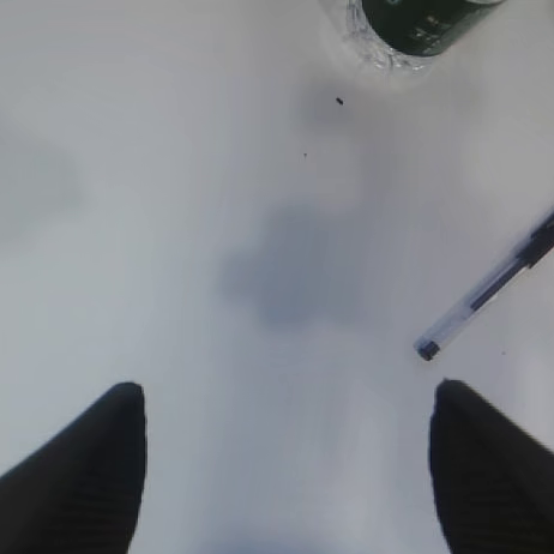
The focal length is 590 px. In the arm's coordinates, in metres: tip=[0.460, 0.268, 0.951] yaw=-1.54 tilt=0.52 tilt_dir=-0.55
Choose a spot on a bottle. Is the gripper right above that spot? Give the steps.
Bottle: at (399, 35)
Spot straight below the gripper: (176, 351)
Gap right in the image ~ 0.101 m
Gap up in the image ~ 0.155 m
Image right, in the arm's axes = (cos(yaw), sin(yaw)) = (cos(-1.54), sin(-1.54)) = (0.031, -1.000)
Image up, in the arm's axes = (-sin(yaw), cos(yaw)) = (1.000, 0.031)
Move = gap right * image right + gap up * image up = 0.101 * (0.031, -1.000) + 0.155 * (1.000, 0.031) = (0.158, -0.096) m
Goal = tip + move = (0.460, 0.268) + (0.158, -0.096) = (0.618, 0.172) m
Distance to move = sqrt(0.158**2 + (-0.096)**2) = 0.185 m
Lined up (within 0.02 m)? 0.185 >= 0.02, so no
